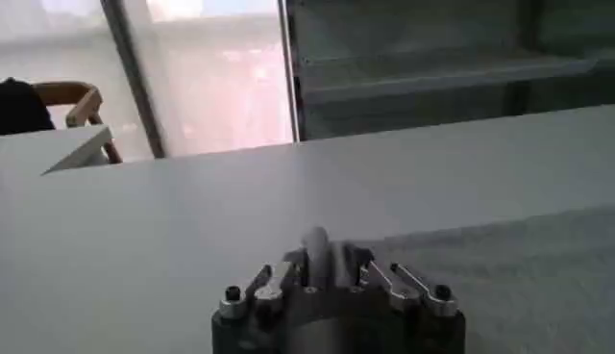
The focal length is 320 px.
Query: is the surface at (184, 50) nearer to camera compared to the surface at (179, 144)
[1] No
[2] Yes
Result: [2] Yes
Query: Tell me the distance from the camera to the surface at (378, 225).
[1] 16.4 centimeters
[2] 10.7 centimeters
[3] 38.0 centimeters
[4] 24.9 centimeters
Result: [4] 24.9 centimeters
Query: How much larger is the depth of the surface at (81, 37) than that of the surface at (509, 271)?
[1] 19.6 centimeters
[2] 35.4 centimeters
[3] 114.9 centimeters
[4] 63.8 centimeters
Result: [3] 114.9 centimeters
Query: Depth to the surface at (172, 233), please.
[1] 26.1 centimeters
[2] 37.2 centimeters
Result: [1] 26.1 centimeters
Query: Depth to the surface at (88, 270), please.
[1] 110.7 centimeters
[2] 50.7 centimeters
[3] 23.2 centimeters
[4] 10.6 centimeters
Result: [3] 23.2 centimeters
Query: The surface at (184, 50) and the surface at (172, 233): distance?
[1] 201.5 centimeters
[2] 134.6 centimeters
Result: [2] 134.6 centimeters
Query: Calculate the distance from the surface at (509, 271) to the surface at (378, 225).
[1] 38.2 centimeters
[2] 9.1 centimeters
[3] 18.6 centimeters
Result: [2] 9.1 centimeters
